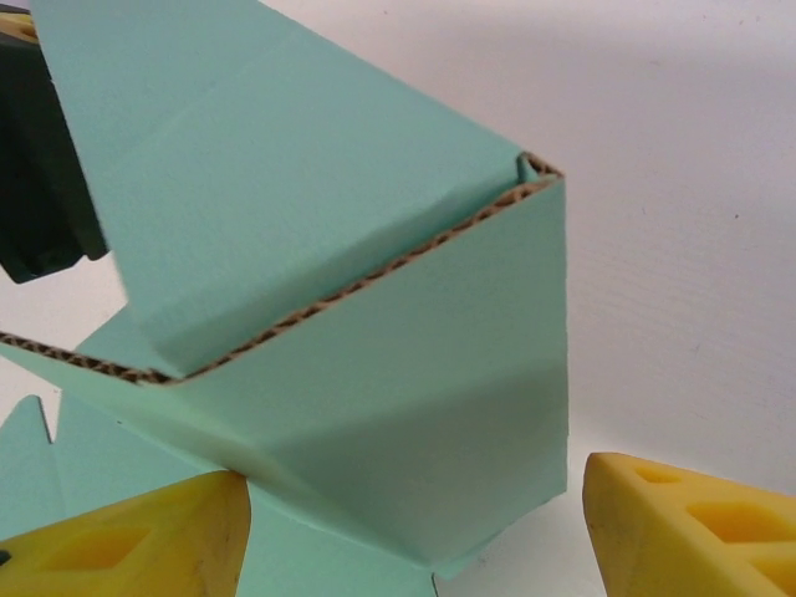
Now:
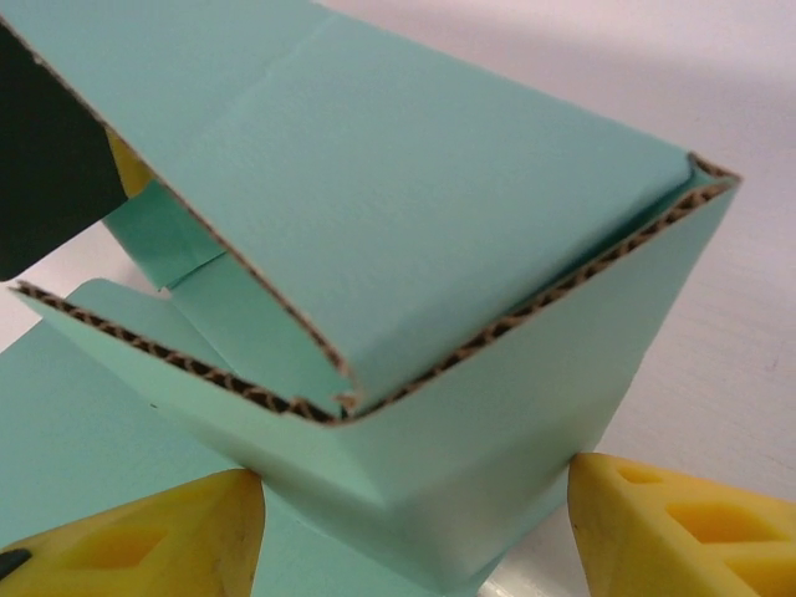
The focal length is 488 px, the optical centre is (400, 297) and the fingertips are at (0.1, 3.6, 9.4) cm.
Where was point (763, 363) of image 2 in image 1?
[689, 347]
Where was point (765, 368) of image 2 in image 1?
[691, 350]
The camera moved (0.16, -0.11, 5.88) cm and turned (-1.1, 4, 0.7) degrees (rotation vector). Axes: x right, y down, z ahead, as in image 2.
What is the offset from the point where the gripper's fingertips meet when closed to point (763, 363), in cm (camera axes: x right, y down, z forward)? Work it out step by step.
In image 1: (689, 347)
Lens distortion: small
With the camera's turn undone = (689, 347) rotated by (1.1, -4, -0.7) degrees = (645, 333)
Disparity in x = 645 − 763 = -118 px
Pixels from centre = 645 − 400 = 245 px
Depth = (focal length × move right − pixels from centre × move ahead) ÷ disparity = (488 × 0.16 − 245 × 5.88) ÷ (-118) = (78.08 − 1440.6) ÷ (-118) = -1362.52 ÷ (-118) = 11.5 cm
Right of the camera ≈ 8.7 cm
Down from the camera ≈ 1.6 cm
From the fingertips = (right, down, depth) − fingertips = (8.7, 1.6, 11.5) − (0.1, 3.6, 9.4) = (8.6, -2.0, 2.1) cm
Between the fingers? no
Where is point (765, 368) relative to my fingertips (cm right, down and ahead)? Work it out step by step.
In image 1: (691, 350)
Lens distortion: small
With the camera's turn undone = (691, 350) rotated by (1.1, -4, -0.7) degrees = (647, 336)
Disparity in x = 647 − 765 = -118 px
Pixels from centre = 647 − 400 = 247 px
Depth = (focal length × move right − pixels from centre × move ahead) ÷ disparity = (488 × 0.16 − 247 × 5.88) ÷ (-118) = (78.08 − 1452.36) ÷ (-118) = -1374.28 ÷ (-118) = 11.6 cm
Right of the camera = (x − centre x) × depth ÷ focal length = (765 − 400) × 11.6 ÷ 488 = 8.7 cm
Down from the camera = (y − centre y) × depth ÷ focal length = (368 − 297) × 11.6 ÷ 488 = 1.7 cm
From the fingertips = (right, down, depth) − fingertips = (8.7, 1.7, 11.6) − (0.1, 3.6, 9.4) = (8.6, -1.9, 2.2) cm
Between the fingers? no
